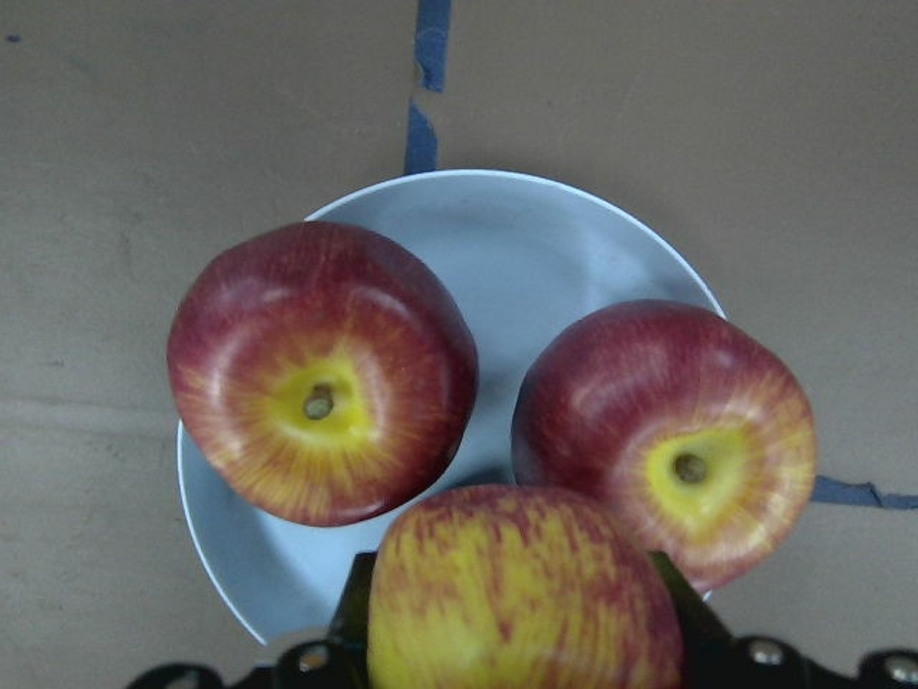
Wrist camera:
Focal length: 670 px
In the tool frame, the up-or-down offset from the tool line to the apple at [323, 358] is fifty-five millimetres up.
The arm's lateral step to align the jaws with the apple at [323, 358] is forty-three millimetres to the left.
